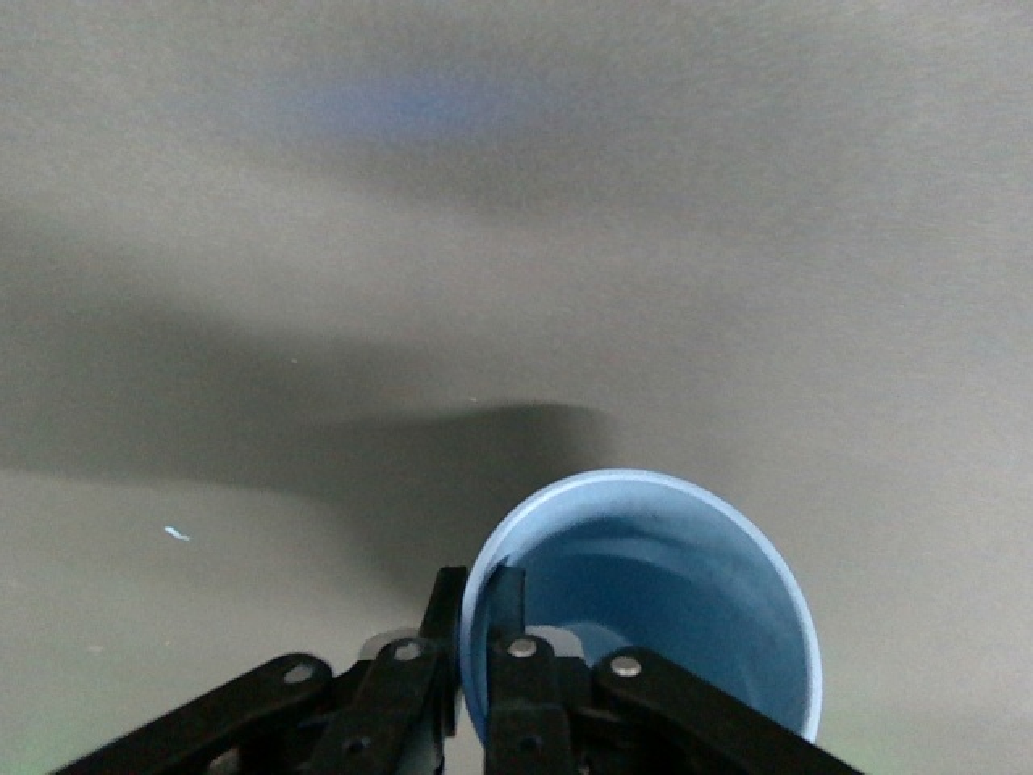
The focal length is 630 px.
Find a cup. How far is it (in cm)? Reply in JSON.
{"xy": [678, 590], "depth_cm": 17.9}
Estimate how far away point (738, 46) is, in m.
0.128
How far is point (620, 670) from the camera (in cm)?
11.0
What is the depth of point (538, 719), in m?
0.092
